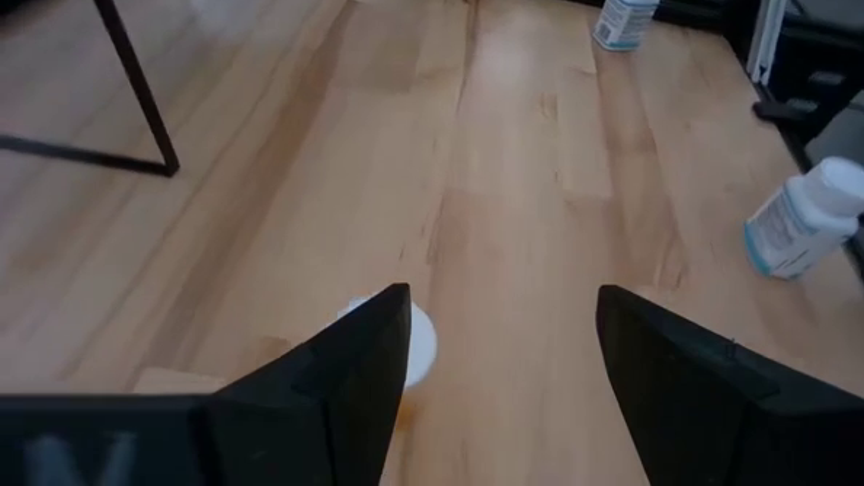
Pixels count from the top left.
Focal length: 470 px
Q: As seen from the camera, a string stretched from the gripper to the white cap at (841, 186) would run in which direction, right or left?
(A) left (B) right
A: (B)
Q: To move the white cap at (841, 186) away from the middle of the image, do I slide it left or right?
(A) left (B) right
A: (B)
